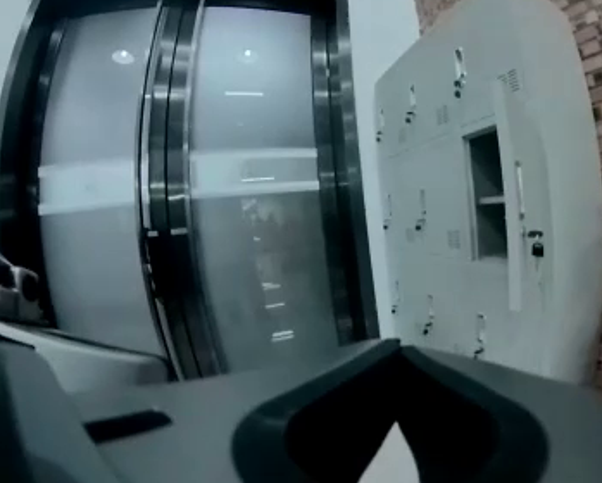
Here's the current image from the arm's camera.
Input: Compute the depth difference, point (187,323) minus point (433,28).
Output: about 0.74 metres
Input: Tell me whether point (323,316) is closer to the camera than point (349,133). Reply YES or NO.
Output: NO
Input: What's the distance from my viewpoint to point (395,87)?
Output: about 1.01 metres
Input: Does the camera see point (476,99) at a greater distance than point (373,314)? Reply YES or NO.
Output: NO
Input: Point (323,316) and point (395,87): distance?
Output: about 1.30 metres
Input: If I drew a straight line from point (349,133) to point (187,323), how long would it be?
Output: about 1.30 metres
